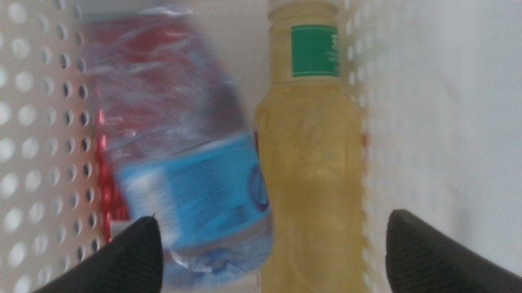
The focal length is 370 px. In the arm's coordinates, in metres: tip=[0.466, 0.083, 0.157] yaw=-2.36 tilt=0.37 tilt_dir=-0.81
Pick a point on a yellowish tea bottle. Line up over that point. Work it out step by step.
Yellowish tea bottle: pixel (310, 163)
Spot straight below the gripper: (271, 203)
Gap right in the picture: about 0.023 m
Gap up in the picture: about 0.018 m
Picture right, in the arm's axes = (cos(yaw), sin(yaw)) = (cos(-2.36), sin(-2.36)) = (-0.710, -0.704)
Picture up, in the arm's axes = (-sin(yaw), cos(yaw)) = (0.704, -0.710)
Move = gap right * picture right + gap up * picture up = 0.023 * (-0.710, -0.704) + 0.018 * (0.704, -0.710) = (-0.004, -0.029) m
Target = tip + move = (0.466, 0.083) + (-0.004, -0.029) = (0.462, 0.054) m
Length of the move = sqrt((-0.004)^2 + (-0.029)^2) = 0.029 m
Already lined up (within 0.02 m)? 0.029 >= 0.02, so no
